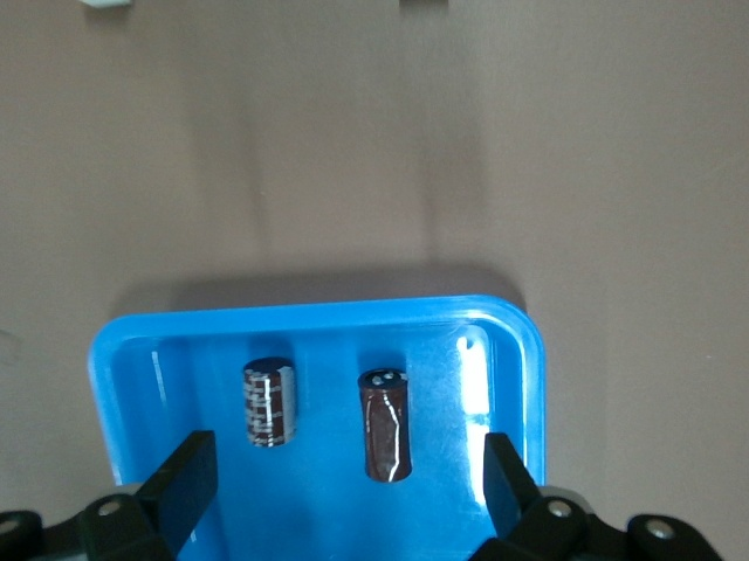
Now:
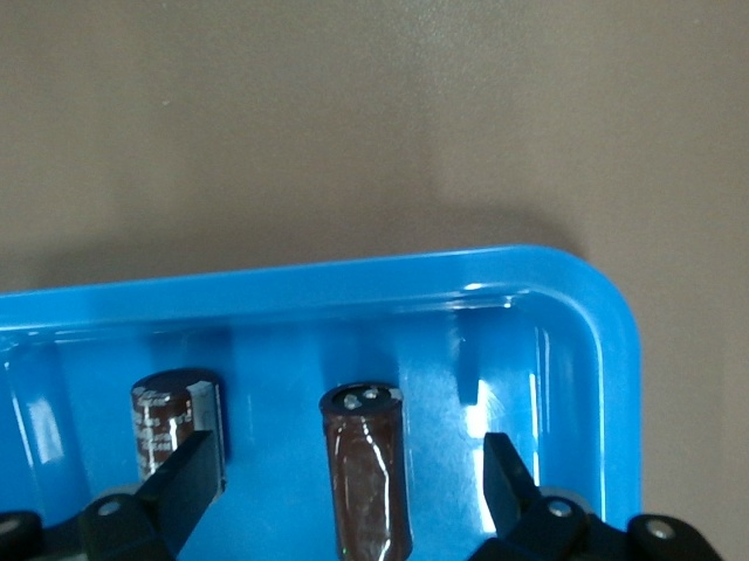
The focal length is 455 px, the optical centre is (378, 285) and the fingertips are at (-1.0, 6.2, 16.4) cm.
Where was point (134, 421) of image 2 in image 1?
[245, 389]
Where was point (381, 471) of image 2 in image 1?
[394, 422]
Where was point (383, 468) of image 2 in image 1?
[395, 420]
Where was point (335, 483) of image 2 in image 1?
[366, 427]
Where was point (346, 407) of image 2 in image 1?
[374, 383]
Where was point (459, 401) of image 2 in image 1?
[443, 382]
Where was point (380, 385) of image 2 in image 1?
[394, 370]
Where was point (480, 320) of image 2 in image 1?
[457, 333]
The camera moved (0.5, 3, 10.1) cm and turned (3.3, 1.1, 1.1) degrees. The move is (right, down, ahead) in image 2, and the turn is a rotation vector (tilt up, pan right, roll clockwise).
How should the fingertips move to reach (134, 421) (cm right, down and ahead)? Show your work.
Same point in image 1: (245, 389)
Lens distortion: small
Without the rotation = (245, 389) rotated by (-3.3, -1.1, -1.1) degrees = (236, 420)
Shift in x = 236 - 134 = 102 px
Pixels from centre = 236 - 378 = -142 px
Depth = (focal length · move right - pixels from centre · move ahead) / shift = (455 · 0.5 - (-142) · 10.1) / 102 = (227.5 - (-1434.2)) / 102 = 1661.7 / 102 = 16.3 cm
Right of the camera = (x - centre x) · depth / focal length = (134 - 378) · 16.3 / 455 = -8.7 cm
Down from the camera = (y - centre y) · depth / focal length = (421 - 285) · 16.3 / 455 = 4.9 cm
From the fingertips = (right, down, depth) - fingertips = (-8.7, 4.9, 16.3) - (-1.0, 6.2, 16.4) = (-7.7, -1.3, -0.1) cm
Between the fingers? no
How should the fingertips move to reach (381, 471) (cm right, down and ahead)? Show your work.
Same point in image 1: (394, 422)
Lens distortion: small, but the point shifts too little to triangulate reliably
Depth ≈ 14.7 cm
Right of the camera = (x - centre x) · depth / focal length = (381 - 378) · 14.7 / 455 = 0.1 cm
Down from the camera = (y - centre y) · depth / focal length = (471 - 285) · 14.7 / 455 = 6.0 cm
From the fingertips = (right, down, depth) - fingertips = (0.1, 6.0, 14.7) - (-1.0, 6.2, 16.4) = (1.1, -0.2, -1.7) cm
Between the fingers? yes
